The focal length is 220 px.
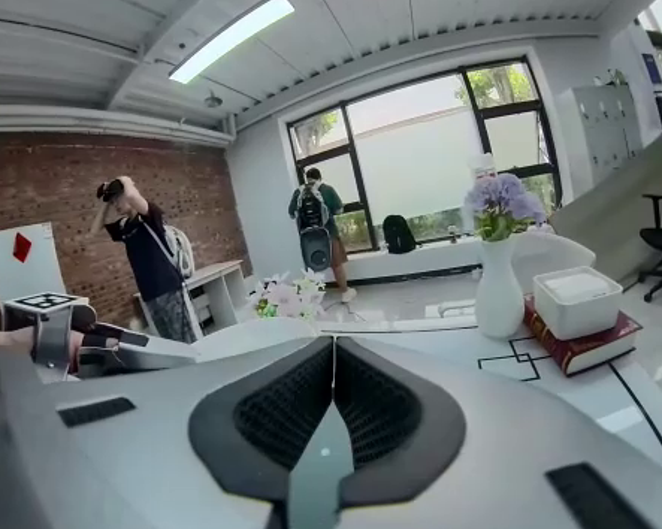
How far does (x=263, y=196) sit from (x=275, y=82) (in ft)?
5.49

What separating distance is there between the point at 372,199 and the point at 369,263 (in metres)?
0.90

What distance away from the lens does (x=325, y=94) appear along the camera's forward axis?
2.48 meters

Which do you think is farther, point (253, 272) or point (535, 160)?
point (253, 272)

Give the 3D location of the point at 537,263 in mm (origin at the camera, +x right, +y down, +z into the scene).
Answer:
(796, 25, 688)

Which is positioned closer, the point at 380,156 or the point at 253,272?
the point at 380,156

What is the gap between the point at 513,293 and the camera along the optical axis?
0.36m

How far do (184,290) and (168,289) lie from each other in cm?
13.2

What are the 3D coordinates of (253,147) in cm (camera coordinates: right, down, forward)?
(-125.1, -181.8, 314.6)

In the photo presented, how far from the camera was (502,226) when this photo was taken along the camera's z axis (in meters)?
0.33

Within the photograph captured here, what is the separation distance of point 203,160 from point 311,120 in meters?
1.78

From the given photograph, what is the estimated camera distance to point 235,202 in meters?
3.56

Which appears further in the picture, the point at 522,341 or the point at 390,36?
the point at 390,36

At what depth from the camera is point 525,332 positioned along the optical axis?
0.37 m

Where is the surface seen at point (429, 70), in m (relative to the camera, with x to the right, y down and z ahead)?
(1.253, -2.410, 2.057)

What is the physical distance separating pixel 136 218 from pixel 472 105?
3.58 meters

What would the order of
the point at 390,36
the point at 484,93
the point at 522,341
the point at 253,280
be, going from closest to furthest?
the point at 522,341 < the point at 390,36 < the point at 484,93 < the point at 253,280

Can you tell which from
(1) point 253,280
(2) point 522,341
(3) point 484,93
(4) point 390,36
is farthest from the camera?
(1) point 253,280

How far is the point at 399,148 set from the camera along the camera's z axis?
263.3cm

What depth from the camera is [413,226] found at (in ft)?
9.47

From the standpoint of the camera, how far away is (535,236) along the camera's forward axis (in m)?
0.70

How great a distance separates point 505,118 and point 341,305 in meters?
3.14

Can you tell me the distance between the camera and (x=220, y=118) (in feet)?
9.57
